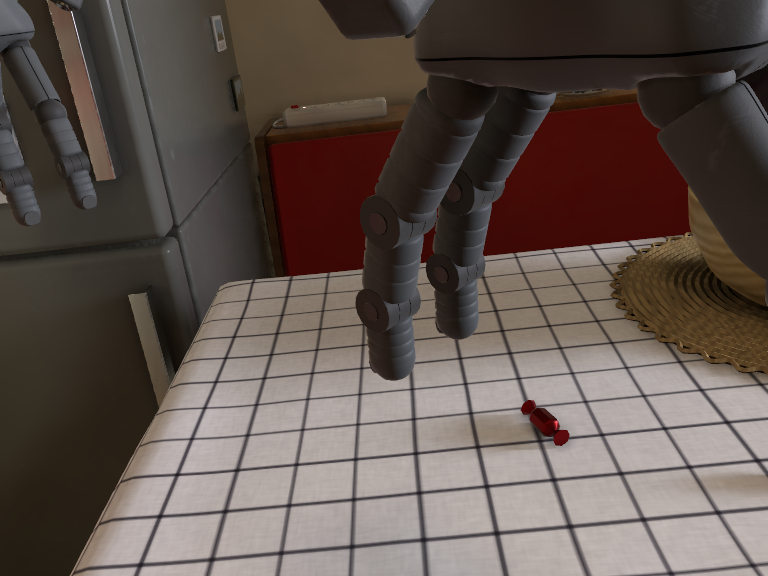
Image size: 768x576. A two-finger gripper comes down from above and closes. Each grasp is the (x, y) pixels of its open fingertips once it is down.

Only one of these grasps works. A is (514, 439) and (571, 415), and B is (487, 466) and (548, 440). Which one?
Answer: A

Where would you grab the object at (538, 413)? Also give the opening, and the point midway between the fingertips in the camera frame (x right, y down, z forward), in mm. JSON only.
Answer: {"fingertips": [[527, 438], [568, 424]], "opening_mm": 36, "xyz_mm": [122, 107, 540]}

